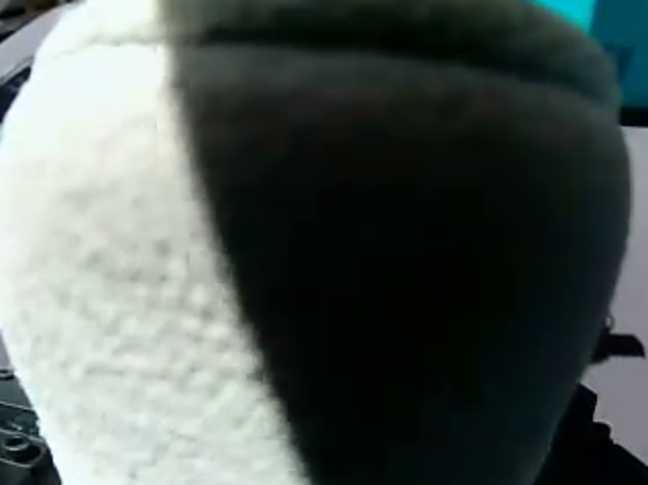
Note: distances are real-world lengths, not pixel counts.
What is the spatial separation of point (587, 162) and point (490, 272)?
0.61 inches

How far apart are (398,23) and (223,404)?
0.04 m

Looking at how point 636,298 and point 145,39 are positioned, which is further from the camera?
point 636,298

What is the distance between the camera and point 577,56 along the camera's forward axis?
3.8cm

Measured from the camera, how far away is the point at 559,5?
0.926 feet

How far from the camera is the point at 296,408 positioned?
38 millimetres

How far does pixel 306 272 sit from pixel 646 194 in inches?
11.09

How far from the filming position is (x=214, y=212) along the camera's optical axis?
35mm

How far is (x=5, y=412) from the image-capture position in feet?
0.20

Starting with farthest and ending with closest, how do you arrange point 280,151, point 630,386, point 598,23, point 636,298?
point 598,23 → point 636,298 → point 630,386 → point 280,151

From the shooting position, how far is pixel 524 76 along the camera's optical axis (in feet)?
0.12

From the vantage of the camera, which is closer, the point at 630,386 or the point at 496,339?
the point at 496,339

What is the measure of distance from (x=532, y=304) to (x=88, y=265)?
43 mm

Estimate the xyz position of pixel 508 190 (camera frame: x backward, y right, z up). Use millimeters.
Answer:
(-35, 16, 4)

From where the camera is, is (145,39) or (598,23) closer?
(145,39)

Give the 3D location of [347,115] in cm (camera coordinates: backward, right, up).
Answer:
(-3.4, 0.2, 1.0)

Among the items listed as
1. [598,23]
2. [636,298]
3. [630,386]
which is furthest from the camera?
[598,23]

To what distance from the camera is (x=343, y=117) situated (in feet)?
0.11

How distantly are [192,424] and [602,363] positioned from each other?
0.16 m

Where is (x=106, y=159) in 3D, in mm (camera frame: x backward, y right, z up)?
(-35, -19, 7)

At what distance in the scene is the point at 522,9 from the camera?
35mm

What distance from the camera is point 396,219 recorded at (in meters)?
0.04
